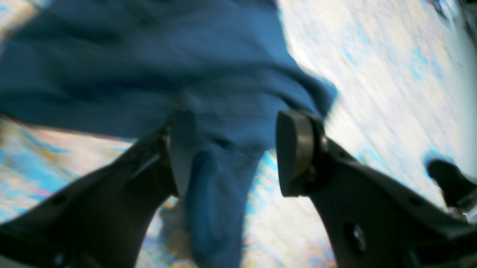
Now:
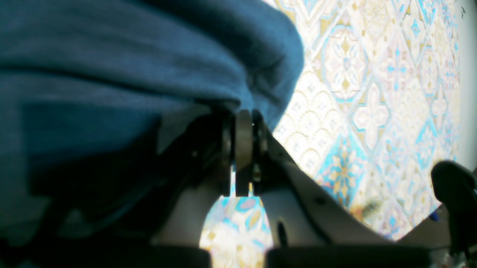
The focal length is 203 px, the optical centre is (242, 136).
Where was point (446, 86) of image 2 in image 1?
[435, 118]
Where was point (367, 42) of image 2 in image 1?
[368, 85]
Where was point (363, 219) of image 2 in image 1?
hidden
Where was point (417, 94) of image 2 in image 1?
[410, 121]
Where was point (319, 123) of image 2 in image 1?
[342, 131]
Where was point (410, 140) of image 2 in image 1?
[410, 154]
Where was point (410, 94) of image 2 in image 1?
[404, 120]
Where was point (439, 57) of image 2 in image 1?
[424, 97]
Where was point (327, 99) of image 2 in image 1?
[346, 117]
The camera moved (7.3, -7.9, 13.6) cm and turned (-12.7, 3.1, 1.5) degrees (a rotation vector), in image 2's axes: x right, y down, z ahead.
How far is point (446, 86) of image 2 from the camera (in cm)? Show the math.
In image 1: (435, 118)
Lens distortion: small
With the camera's turn undone = (435, 118) rotated by (12.7, -3.1, -1.5) degrees = (422, 68)
Shift in x = 422 - 446 = -24 px
Pixels from centre = 422 - 242 = 180 px
Depth = (focal length × move right - pixels from centre × move ahead) / shift = (203 × 7.3 - 180 × 13.6) / (-24) = (1481.9 - 2448) / (-24) = -966.1 / (-24) = 40.3 cm
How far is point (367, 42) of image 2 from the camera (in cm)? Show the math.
In image 1: (368, 85)
Lens distortion: small
With the camera's turn undone = (368, 85) rotated by (12.7, -3.1, -1.5) degrees = (361, 33)
Shift in y = 33 - 42 = -9 px, too small to triangulate
Depth ≈ 25.2 cm
